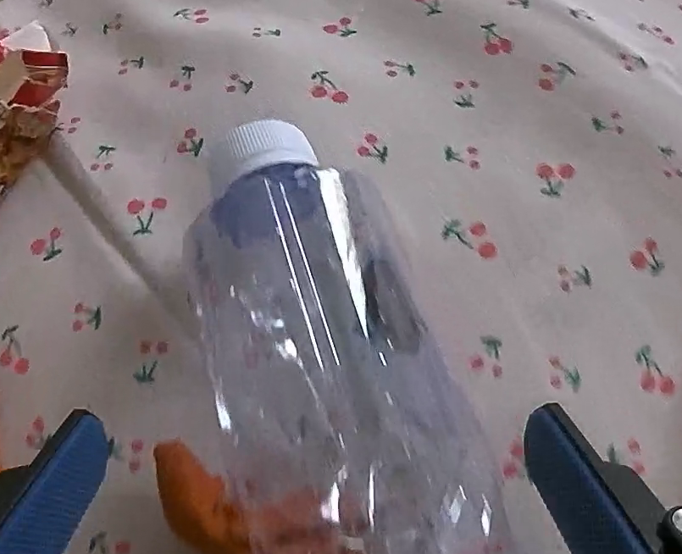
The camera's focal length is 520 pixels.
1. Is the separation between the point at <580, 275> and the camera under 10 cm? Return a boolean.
false
